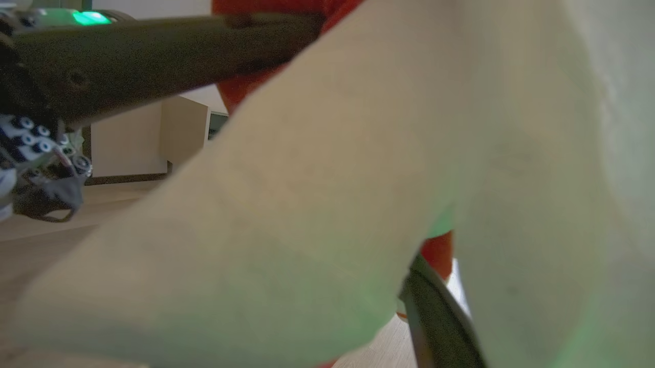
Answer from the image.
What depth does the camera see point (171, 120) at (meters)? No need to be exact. 1.34
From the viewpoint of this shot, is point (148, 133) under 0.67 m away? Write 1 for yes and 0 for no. 0
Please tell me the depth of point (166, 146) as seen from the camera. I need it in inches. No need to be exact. 55
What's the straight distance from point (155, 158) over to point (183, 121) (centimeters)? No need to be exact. 38
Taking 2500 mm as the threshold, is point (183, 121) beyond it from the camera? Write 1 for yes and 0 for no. 0
